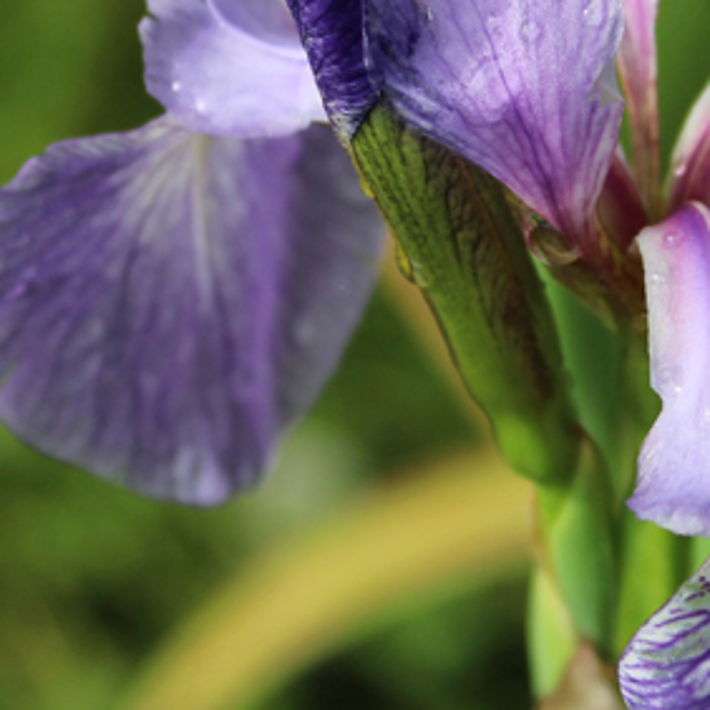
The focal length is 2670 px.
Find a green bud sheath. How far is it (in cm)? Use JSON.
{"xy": [474, 293], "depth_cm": 17.1}
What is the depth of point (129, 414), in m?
0.20
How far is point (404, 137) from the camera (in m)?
0.17
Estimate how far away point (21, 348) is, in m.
0.20
